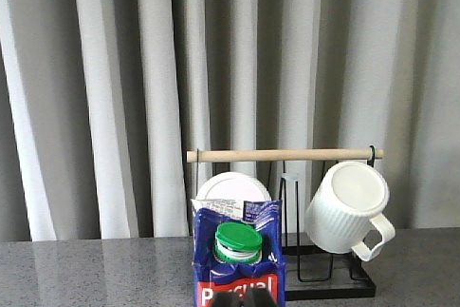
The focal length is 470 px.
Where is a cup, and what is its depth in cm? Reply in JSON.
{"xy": [349, 201], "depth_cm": 52.4}
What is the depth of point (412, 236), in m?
0.778
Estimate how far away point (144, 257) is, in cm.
69.3
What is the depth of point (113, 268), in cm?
65.8
